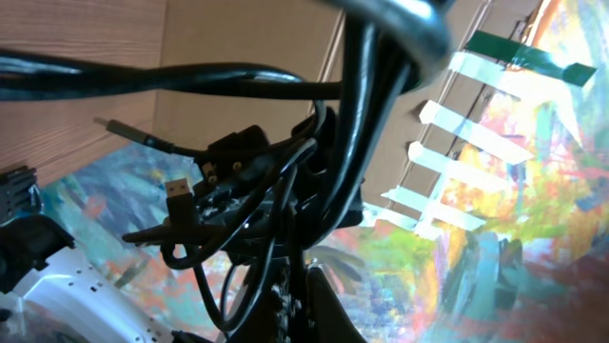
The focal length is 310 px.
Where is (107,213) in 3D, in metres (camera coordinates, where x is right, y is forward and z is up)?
(-0.687, 1.062, -0.145)

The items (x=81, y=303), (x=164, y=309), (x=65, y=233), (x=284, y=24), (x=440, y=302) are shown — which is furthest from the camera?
(x=164, y=309)

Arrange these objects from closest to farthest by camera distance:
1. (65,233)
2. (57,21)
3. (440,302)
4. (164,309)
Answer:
(65,233)
(57,21)
(440,302)
(164,309)

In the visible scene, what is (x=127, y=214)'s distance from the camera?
3.462 ft

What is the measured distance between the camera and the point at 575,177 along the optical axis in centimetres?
85.4

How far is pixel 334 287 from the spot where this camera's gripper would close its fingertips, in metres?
1.084

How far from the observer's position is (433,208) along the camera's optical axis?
3.076ft

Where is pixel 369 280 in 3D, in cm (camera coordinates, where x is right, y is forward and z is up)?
(22.4, 108.0, -38.0)

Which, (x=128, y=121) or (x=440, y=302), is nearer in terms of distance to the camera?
(x=128, y=121)

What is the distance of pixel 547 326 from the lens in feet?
3.547

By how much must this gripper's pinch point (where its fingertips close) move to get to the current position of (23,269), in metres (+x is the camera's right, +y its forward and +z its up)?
(-0.329, 0.263, -0.080)

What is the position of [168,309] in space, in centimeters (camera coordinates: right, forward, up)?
(-53.8, 120.8, -54.0)

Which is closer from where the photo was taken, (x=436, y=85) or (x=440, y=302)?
(x=436, y=85)

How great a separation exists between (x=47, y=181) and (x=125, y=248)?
0.617 meters

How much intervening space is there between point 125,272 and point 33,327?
0.489m

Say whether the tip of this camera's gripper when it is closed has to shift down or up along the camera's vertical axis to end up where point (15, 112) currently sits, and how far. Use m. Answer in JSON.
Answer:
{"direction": "up", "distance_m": 0.124}

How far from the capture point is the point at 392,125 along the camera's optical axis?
2.771 feet

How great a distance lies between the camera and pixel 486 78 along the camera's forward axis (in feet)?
2.549

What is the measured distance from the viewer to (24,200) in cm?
50.9

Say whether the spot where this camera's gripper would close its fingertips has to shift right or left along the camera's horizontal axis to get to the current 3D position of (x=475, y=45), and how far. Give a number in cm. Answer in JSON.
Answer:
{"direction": "right", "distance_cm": 41.6}

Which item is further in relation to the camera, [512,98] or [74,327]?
[512,98]

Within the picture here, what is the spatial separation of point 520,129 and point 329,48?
550mm

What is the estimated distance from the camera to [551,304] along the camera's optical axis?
3.402ft

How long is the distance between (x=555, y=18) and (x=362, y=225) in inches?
28.23

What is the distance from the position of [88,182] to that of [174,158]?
1.090 feet

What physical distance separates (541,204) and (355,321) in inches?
29.26

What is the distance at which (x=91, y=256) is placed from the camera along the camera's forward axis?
1.144 meters
